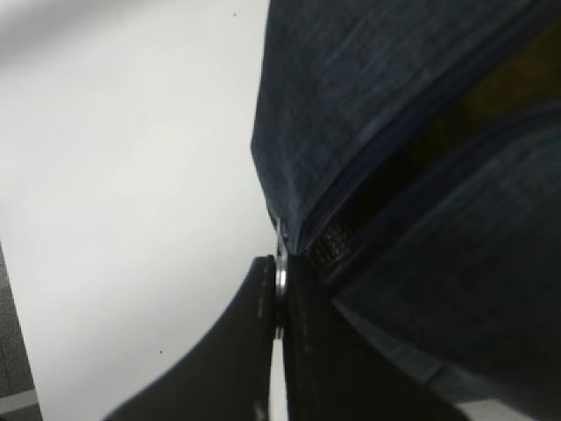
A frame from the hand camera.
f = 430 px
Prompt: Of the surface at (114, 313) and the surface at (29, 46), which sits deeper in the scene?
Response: surface at (29, 46)

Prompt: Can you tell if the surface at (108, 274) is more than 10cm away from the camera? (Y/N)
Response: Y

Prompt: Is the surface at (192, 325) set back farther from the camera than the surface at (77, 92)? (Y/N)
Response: N

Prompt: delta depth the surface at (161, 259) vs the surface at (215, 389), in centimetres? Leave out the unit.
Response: 23.9

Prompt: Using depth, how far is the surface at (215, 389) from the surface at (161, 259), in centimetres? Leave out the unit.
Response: 25.1

